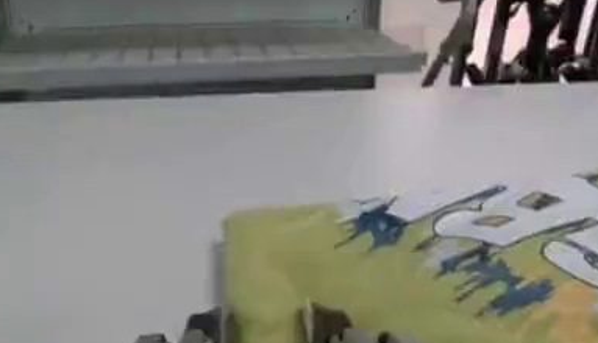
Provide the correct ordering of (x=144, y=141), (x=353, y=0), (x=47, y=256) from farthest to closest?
(x=353, y=0) > (x=144, y=141) > (x=47, y=256)

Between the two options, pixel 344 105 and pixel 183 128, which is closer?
pixel 183 128

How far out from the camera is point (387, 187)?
0.36 m

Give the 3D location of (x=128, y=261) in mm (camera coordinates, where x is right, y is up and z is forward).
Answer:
(-92, -48, 268)

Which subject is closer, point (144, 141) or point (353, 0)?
point (144, 141)

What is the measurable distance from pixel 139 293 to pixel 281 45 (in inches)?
36.27

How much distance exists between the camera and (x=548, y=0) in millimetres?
1105

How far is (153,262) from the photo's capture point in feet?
0.88

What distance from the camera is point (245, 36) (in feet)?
3.89

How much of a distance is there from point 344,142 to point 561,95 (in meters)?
0.29

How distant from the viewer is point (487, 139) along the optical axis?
18.04 inches

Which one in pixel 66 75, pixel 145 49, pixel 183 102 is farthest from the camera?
pixel 145 49

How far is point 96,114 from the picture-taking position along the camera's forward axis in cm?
48.9

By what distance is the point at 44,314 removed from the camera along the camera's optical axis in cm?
22.6

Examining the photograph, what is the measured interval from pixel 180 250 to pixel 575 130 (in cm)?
38.1

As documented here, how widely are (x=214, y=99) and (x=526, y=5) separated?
852 mm

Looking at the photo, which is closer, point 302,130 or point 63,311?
point 63,311

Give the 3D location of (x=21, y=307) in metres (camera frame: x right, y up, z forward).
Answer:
(-0.132, -0.065, 0.228)

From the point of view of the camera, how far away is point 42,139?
16.70 inches

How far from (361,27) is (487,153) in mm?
942

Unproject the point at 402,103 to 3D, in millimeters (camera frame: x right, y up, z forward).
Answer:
(103, 69, 547)

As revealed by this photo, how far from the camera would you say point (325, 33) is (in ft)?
3.98

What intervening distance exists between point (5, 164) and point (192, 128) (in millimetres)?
160
